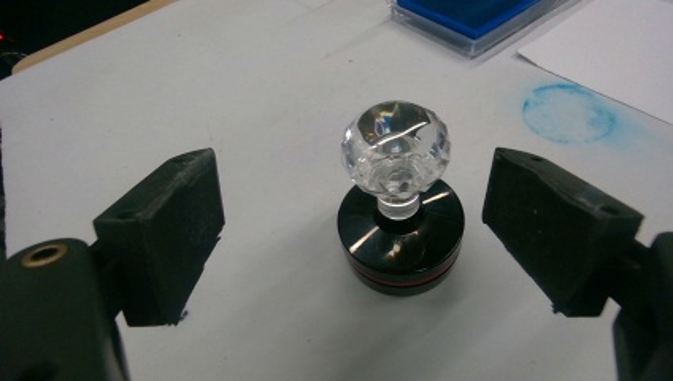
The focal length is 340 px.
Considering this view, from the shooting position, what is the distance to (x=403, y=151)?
0.103 metres

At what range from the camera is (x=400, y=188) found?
0.348 feet

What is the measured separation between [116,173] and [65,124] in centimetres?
9.4

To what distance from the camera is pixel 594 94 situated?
19.5 centimetres

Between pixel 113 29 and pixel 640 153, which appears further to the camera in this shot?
pixel 113 29

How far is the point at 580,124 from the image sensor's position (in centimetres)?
18.4

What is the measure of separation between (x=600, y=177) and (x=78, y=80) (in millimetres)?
403

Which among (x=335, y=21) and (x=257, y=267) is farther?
(x=335, y=21)

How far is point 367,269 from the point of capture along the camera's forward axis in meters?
0.136

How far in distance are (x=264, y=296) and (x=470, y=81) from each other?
0.179 metres

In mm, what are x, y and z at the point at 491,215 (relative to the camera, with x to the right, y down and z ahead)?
(46, 7, 101)

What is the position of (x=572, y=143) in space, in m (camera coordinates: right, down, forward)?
(0.124, -0.024, 0.178)

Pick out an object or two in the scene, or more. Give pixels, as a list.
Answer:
- faceted clear knob (396, 150)

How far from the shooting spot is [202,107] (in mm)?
252

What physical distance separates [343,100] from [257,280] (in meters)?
0.129

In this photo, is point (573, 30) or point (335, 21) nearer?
point (573, 30)

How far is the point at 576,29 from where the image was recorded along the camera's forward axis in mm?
231

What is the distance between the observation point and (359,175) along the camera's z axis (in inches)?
4.24
